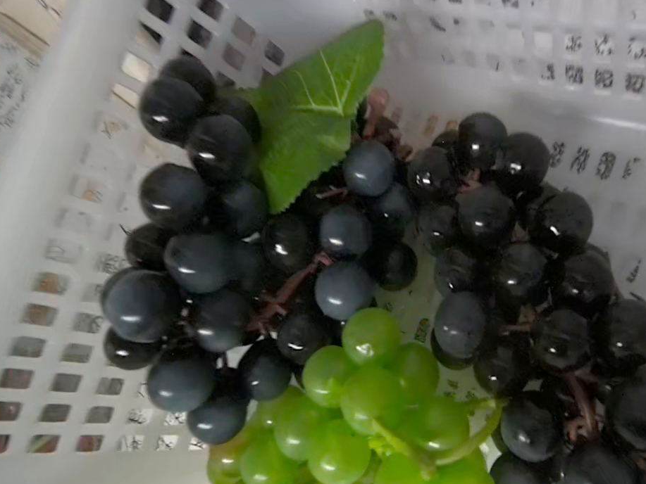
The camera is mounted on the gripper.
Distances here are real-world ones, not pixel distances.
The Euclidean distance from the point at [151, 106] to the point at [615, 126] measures 0.155 m.
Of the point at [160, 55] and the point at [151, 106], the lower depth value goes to the point at [151, 106].
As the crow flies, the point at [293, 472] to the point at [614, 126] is 0.158 m.
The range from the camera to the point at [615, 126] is 0.157 m.
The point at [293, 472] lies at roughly 0.152 m from the camera.
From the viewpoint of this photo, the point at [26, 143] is 0.169 m away.
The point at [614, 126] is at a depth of 0.157 m.
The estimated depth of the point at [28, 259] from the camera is 0.170 m.
